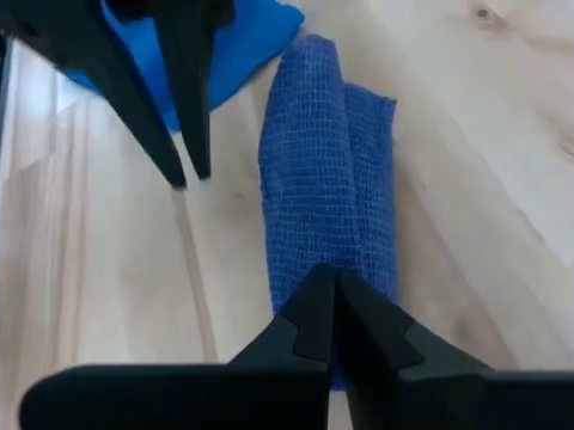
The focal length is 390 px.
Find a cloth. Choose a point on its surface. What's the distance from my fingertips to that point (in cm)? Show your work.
Where the fingertips would meet: pixel (336, 282), depth ≈ 10.9 cm
Cloth: pixel (327, 179), depth ≈ 11.6 cm
Forward = object depth - fingertip depth = 11.6 - 10.9 = 0.7 cm
Right of the fingertips ≈ -0.2 cm
Down from the fingertips ≈ -2.9 cm
Straight-line distance = √(forward² + right² + down²) = √(0.7² + (-0.2)² + (-2.9)²) = 3.0 cm
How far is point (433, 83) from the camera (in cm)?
17.7
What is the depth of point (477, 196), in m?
0.149
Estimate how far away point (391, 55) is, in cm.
19.2
